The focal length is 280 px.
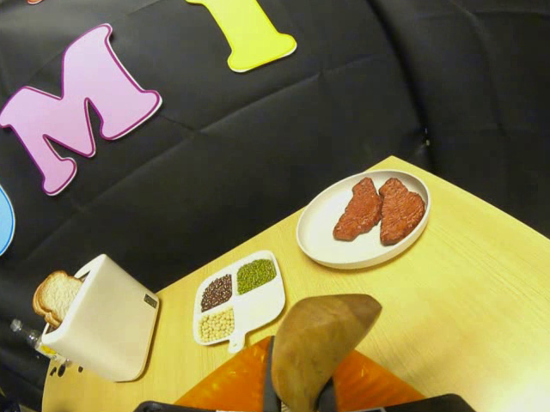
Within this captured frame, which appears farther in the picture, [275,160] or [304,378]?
[275,160]

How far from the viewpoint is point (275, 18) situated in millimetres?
485

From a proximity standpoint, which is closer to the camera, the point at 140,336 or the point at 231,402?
the point at 231,402

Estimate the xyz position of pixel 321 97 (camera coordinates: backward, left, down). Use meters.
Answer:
(-0.578, -0.103, -0.283)

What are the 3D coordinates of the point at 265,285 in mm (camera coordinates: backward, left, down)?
(-362, 13, 123)

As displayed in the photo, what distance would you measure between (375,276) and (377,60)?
1.976 ft

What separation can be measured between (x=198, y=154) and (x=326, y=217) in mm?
309

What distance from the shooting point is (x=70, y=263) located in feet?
1.787

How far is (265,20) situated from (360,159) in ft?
1.479

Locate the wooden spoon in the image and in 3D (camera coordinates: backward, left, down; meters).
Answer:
(312, 349), at (-0.085, -0.013, 0.058)

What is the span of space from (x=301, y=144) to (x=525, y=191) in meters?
0.615

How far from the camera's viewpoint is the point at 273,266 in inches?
15.46

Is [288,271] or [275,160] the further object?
[275,160]

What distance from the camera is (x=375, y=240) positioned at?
0.334 metres

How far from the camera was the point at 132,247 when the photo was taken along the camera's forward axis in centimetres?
58.0

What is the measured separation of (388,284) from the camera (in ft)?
0.897

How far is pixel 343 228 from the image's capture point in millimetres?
372

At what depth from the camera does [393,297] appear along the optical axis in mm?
256
